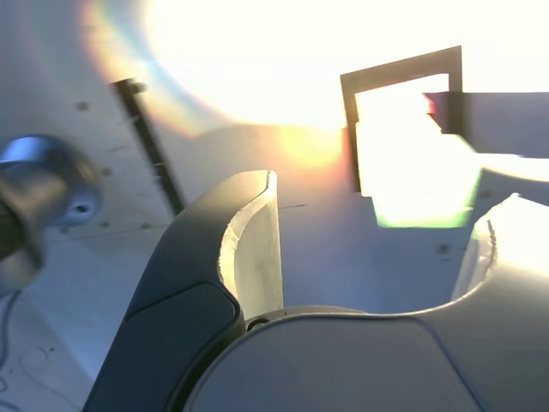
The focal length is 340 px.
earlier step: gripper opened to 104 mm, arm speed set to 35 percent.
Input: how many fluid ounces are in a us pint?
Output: there are 16 us fluid ounces in a us pint.
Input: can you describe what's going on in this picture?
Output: a dark gripper with two open fingers is in the foreground, over a pale surface with black strips on it. a very bright glare washes out much of the top and right, including a bright patch by a dark angular outline. there's also a rounded metallic-looking part at the left edge.
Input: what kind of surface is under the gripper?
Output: it's a flat, pale greyish surface with a few small dark spots on it.
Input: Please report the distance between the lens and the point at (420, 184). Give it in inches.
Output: I'd estimate 12 inches.
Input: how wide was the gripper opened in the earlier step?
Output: it was opened to 104 mm.
